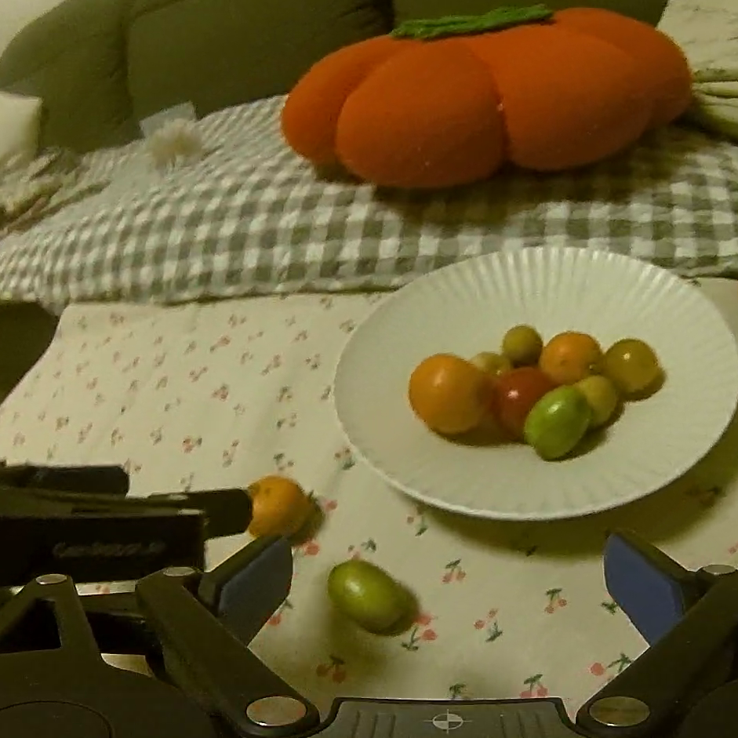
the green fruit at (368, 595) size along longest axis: 43 millimetres
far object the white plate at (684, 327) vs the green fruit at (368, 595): The white plate
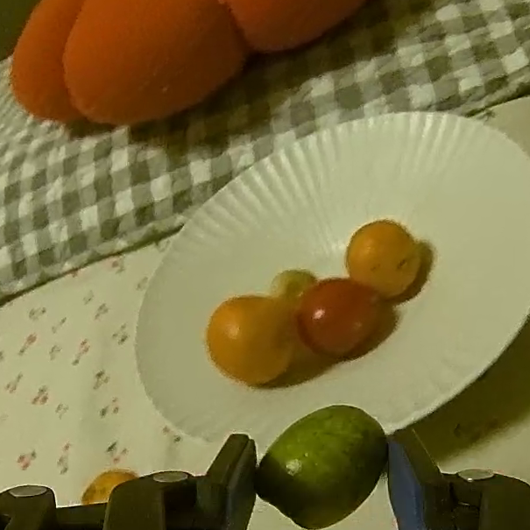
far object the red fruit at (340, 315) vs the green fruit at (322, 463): The red fruit
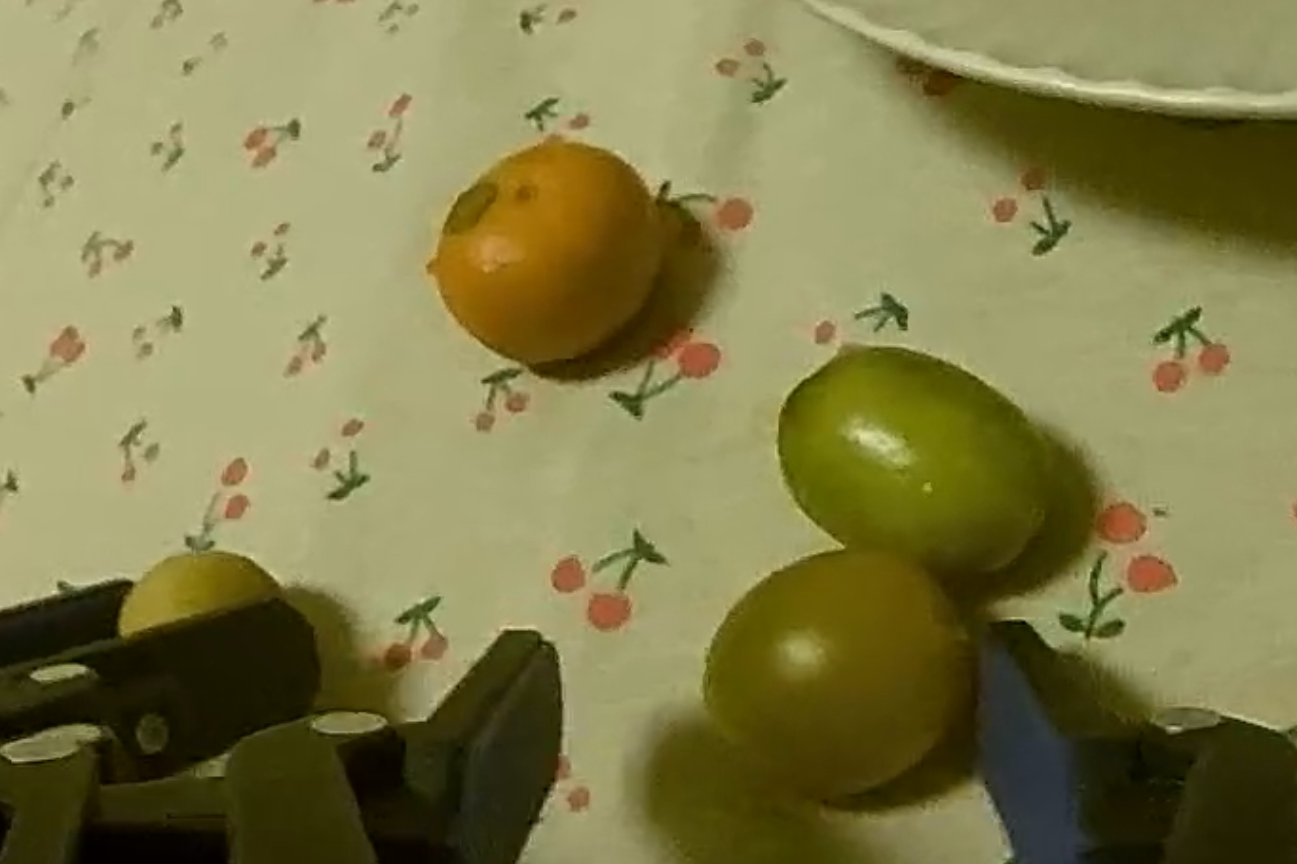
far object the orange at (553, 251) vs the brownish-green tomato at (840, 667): The orange
